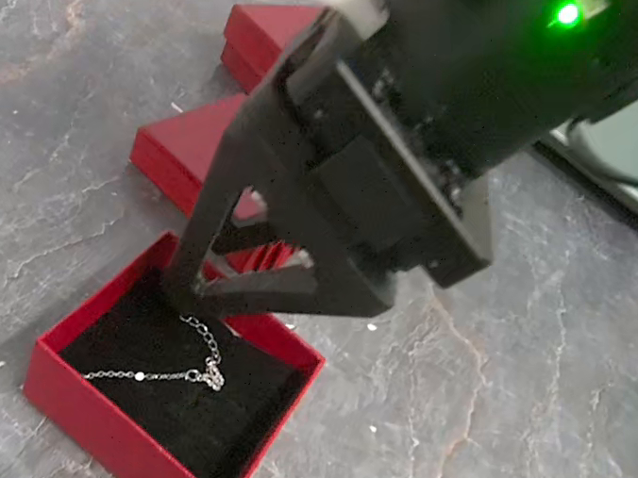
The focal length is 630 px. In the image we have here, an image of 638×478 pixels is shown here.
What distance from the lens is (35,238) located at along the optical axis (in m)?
0.259

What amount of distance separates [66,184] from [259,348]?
11.8 centimetres

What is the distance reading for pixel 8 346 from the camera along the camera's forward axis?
21.9 cm

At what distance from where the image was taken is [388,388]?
30.7 centimetres

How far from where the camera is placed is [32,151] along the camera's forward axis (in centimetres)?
29.2

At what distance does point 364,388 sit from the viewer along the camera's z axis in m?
0.299

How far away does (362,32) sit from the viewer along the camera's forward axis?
0.184 meters

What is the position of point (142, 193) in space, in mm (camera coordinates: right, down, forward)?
(-90, -21, 312)

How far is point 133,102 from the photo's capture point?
14.14 inches

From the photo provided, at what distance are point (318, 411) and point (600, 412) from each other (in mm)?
180

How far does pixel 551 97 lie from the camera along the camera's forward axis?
0.566 feet

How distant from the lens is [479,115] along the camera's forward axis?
17.6cm

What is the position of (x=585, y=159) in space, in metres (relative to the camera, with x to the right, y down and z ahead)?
(0.187, -0.050, 0.541)

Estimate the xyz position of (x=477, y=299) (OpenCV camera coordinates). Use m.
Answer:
(0.084, 0.035, 0.392)
